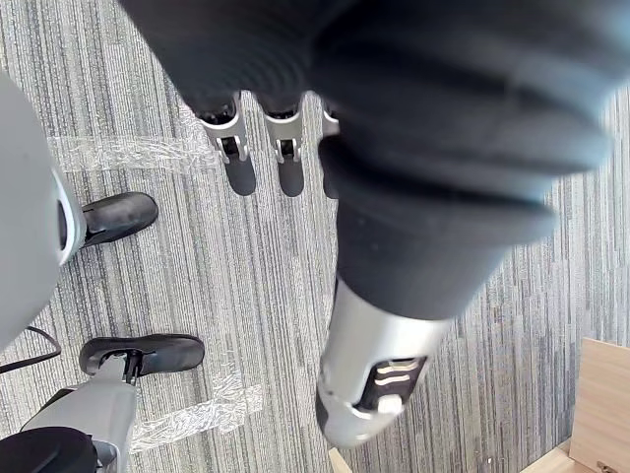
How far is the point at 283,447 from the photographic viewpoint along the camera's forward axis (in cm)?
67.0

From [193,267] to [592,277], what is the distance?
4.537 ft

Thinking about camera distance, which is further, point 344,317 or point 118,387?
point 118,387

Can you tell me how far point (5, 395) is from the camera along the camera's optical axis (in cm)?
47.3

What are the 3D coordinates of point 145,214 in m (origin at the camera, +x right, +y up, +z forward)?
(-0.304, 0.054, 0.511)

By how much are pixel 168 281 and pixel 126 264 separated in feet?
0.243

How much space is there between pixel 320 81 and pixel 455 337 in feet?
3.107

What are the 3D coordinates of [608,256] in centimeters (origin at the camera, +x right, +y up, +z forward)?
(111.7, -4.1, 117.3)

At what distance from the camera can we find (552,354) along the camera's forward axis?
41.83 inches

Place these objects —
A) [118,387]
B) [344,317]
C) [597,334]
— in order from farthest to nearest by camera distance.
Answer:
[597,334]
[118,387]
[344,317]

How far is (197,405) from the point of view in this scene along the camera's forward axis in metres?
0.591

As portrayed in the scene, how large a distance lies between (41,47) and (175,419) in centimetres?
67.5

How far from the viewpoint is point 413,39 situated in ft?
0.096

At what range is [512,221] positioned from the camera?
0.046m

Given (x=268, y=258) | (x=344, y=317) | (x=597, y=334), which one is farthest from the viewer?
(x=597, y=334)

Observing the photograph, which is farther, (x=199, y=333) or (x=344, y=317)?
(x=199, y=333)

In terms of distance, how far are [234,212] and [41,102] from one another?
338mm

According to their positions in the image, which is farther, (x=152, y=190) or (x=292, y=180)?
(x=152, y=190)

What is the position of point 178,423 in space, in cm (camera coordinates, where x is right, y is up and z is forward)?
(-28.0, -34.1, 57.9)

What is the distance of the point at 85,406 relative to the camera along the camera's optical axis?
1.065 ft

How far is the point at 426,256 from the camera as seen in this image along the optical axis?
0.048m

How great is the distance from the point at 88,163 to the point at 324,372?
0.599 m

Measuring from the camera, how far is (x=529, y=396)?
3.369 feet
